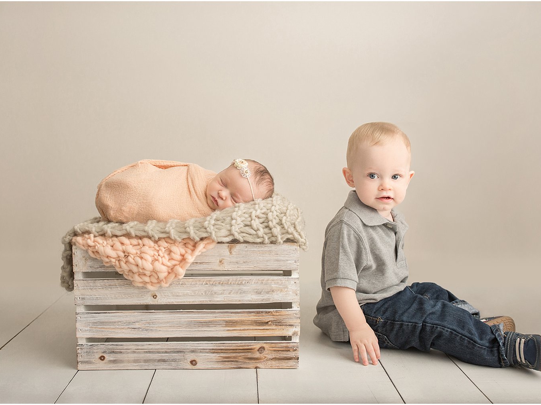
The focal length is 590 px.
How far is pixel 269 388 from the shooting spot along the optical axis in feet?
4.81

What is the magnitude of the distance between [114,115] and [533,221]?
83.5 inches

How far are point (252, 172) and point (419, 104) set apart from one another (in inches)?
55.6

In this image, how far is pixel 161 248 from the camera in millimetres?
1488

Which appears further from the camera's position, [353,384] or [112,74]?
[112,74]

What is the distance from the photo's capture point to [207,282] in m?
1.54

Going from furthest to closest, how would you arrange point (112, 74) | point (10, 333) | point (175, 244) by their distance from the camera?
point (112, 74) → point (10, 333) → point (175, 244)

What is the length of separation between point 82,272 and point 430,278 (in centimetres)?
161

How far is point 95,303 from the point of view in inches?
61.4

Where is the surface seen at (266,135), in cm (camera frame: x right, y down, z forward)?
(-2, -32, 281)

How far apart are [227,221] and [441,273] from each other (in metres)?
1.47

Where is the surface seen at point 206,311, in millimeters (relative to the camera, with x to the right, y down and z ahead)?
(-170, 289, 1552)

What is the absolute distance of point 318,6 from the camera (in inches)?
112

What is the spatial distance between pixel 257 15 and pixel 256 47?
0.52 feet

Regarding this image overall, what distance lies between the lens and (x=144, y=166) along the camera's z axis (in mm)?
1710

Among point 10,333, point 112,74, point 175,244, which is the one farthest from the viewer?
point 112,74

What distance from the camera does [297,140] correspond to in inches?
111

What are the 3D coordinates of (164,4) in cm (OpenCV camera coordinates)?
(-52, -97, 285)

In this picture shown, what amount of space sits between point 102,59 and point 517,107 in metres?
2.04

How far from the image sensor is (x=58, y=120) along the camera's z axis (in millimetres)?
2835

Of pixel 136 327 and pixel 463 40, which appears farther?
pixel 463 40

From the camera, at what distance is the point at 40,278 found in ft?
8.46

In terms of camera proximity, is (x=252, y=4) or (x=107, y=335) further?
(x=252, y=4)
